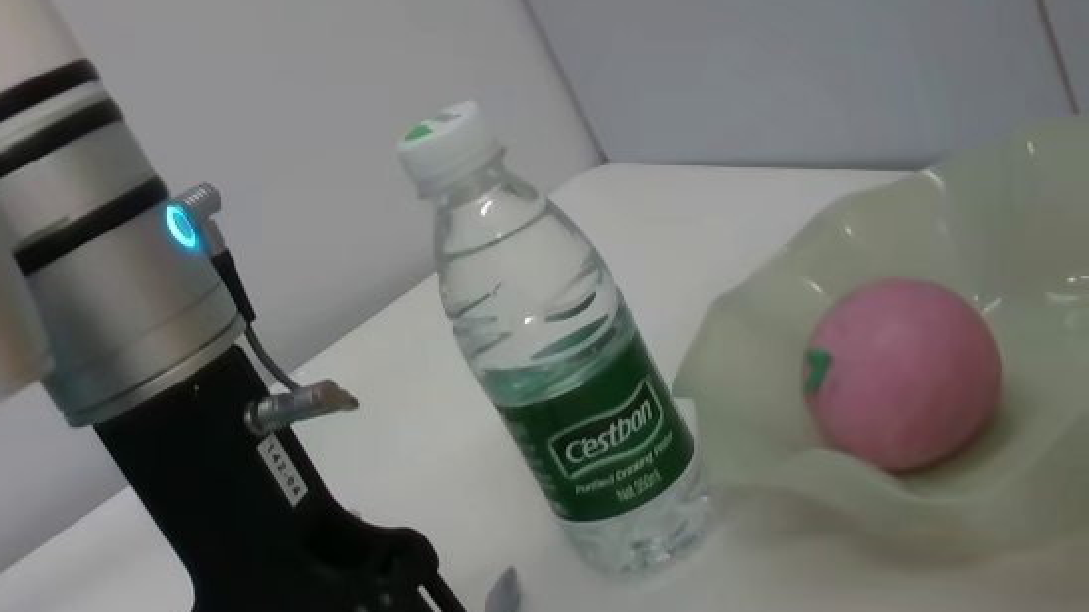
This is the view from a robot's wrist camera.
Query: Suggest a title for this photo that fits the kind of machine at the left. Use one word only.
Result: Robotics
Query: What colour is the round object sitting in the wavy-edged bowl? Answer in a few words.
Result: Pink with a green mark
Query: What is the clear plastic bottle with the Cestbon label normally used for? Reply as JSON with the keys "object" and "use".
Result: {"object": "bottle", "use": "holding drinking water"}
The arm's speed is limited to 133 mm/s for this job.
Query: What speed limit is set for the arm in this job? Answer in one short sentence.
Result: The arm's speed limit is 133 mm/s.
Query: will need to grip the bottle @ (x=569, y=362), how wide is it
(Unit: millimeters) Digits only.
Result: 59
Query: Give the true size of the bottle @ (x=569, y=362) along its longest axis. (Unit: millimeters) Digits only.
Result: 182
